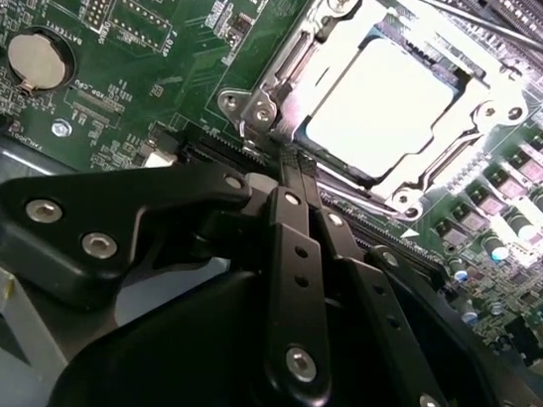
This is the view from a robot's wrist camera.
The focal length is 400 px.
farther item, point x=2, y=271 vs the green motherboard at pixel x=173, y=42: the green motherboard at pixel x=173, y=42
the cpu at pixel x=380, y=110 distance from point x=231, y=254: 77 mm
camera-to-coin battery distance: 135 mm
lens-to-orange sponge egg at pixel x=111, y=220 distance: no orange sponge egg in view
